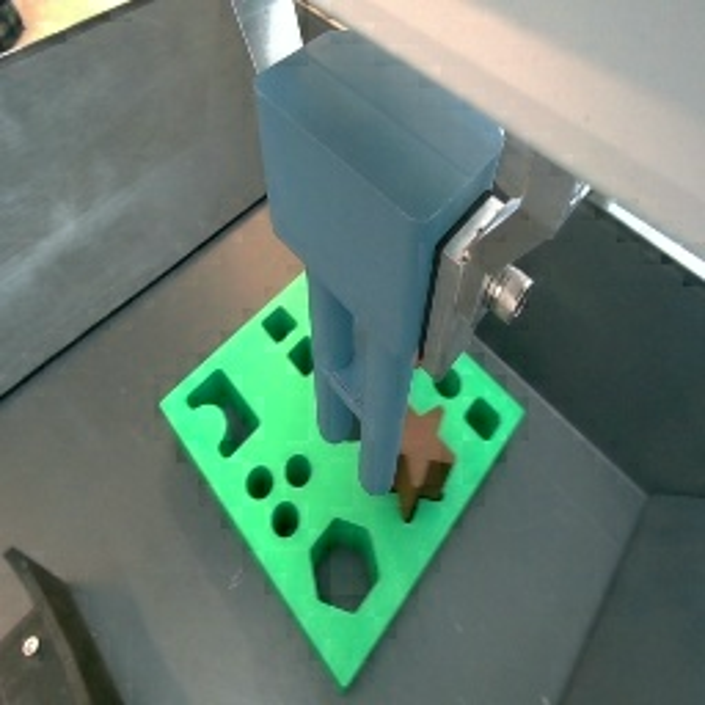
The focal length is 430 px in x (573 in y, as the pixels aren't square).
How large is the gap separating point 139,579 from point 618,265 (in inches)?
17.53

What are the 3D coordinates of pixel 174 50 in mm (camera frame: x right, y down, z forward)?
(-201, -268, 503)

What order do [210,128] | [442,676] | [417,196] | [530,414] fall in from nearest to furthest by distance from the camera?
[417,196] → [442,676] → [530,414] → [210,128]

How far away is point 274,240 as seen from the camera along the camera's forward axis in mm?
533

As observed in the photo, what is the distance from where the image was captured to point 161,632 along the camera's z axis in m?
0.340

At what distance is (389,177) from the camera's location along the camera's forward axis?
114 mm

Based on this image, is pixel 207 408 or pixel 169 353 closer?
pixel 207 408

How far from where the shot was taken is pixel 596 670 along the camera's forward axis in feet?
1.073

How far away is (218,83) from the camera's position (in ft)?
1.741

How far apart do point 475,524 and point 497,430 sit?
2.69 inches

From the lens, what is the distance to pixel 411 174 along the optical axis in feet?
0.374

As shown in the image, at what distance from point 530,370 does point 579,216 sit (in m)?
0.133

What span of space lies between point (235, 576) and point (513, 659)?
0.232 metres

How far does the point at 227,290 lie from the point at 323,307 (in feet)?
1.134

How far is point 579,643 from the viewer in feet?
1.138

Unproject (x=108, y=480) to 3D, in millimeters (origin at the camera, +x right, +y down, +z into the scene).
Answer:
(-217, 89, 392)

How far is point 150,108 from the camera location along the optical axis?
491 millimetres

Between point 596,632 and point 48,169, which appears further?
point 48,169

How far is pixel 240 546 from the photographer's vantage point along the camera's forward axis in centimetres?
37.1

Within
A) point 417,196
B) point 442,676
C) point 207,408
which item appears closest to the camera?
point 417,196

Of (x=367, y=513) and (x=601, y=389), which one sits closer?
(x=367, y=513)

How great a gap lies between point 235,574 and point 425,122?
1.072 ft

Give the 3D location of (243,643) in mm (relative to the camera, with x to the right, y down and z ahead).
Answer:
(-80, 173, 339)
